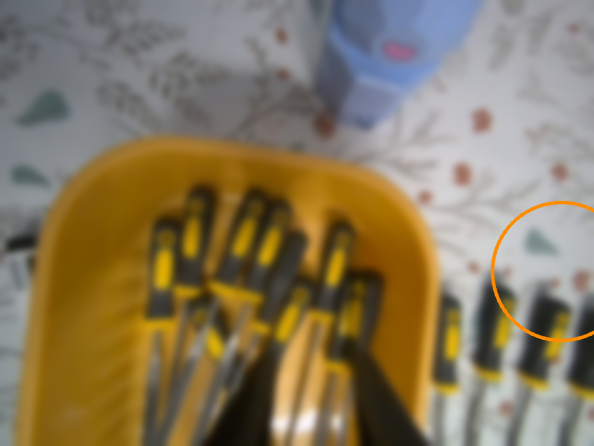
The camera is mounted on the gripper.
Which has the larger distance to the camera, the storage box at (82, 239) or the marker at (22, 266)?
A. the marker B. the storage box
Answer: A
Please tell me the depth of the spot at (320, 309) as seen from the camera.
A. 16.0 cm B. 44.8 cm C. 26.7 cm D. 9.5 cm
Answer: A
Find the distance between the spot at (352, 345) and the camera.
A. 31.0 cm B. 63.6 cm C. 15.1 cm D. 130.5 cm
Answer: C
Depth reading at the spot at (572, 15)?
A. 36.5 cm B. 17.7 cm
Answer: B
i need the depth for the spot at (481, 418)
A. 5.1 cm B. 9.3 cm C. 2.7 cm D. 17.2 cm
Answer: D
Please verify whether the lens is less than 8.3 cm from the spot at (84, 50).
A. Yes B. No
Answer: B
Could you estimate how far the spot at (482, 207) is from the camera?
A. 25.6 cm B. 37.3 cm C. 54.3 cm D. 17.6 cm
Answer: D
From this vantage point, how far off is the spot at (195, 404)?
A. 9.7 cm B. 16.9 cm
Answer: B
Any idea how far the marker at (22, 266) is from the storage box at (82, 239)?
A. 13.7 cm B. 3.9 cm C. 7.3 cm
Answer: C
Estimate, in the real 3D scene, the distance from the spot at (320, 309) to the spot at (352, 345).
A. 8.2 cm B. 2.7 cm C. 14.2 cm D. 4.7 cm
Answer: B
